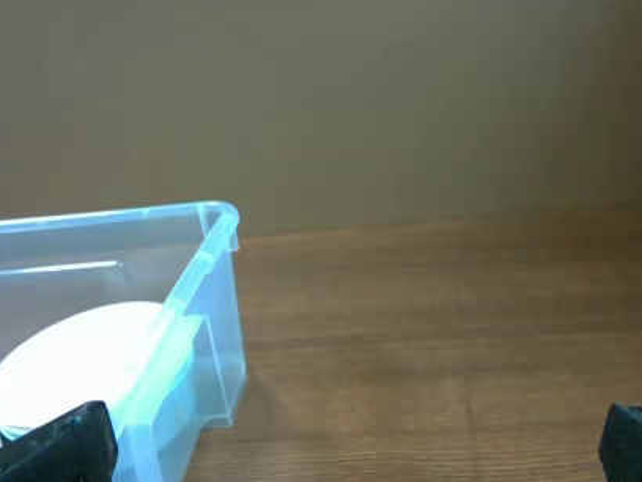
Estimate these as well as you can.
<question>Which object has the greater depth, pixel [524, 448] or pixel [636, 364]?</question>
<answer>That would be pixel [636, 364].</answer>
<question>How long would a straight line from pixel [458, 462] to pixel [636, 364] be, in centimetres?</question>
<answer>About 16.1 cm.</answer>
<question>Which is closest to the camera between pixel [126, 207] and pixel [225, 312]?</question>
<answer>The closer one is pixel [225, 312].</answer>
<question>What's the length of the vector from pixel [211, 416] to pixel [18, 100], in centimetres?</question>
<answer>Looks like 44.6 cm.</answer>
